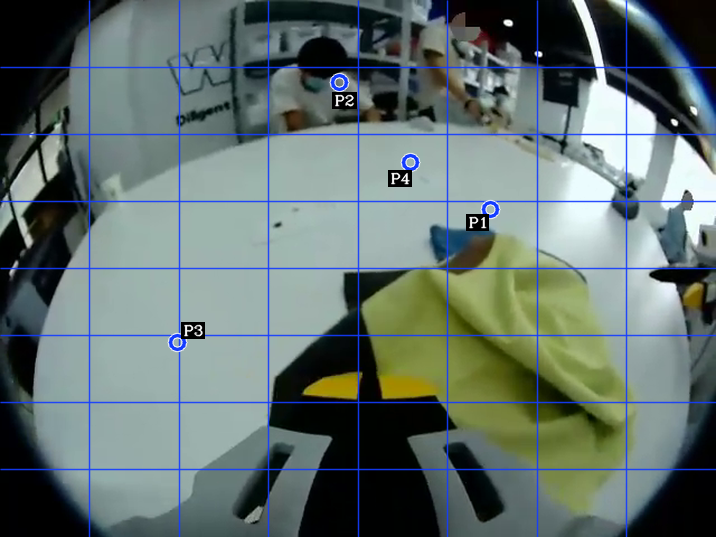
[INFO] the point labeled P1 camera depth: 11.4 inches
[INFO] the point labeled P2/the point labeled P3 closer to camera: the point labeled P3
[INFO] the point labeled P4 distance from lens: 16.6 inches
